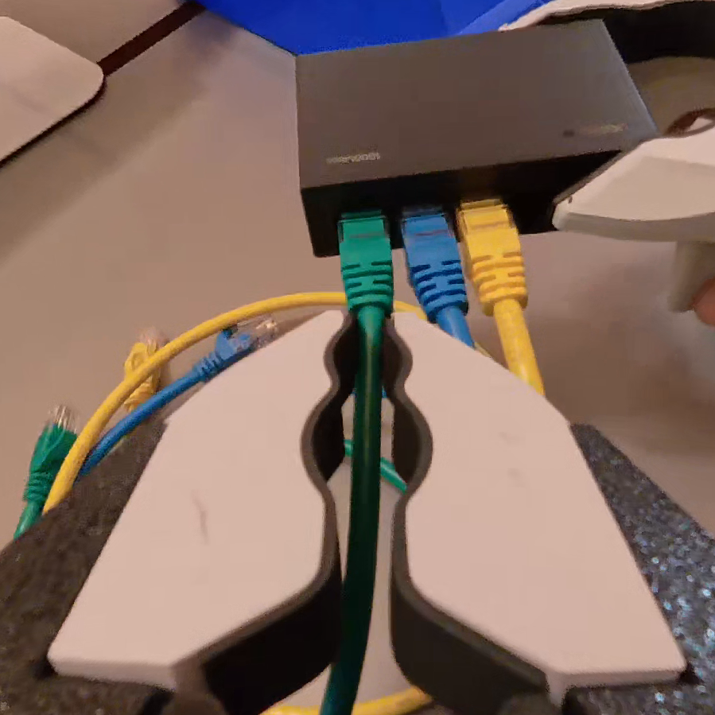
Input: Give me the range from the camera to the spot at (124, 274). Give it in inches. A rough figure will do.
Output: 13 in, roughly.
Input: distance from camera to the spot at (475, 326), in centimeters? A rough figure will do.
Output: Approximately 27 cm.
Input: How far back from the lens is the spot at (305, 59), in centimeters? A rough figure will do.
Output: About 17 cm.
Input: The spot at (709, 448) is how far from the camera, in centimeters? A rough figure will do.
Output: 23 cm or so.
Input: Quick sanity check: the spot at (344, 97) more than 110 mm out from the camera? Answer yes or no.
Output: Yes.
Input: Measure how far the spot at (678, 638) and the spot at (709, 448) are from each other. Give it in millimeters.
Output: roughly 188 mm
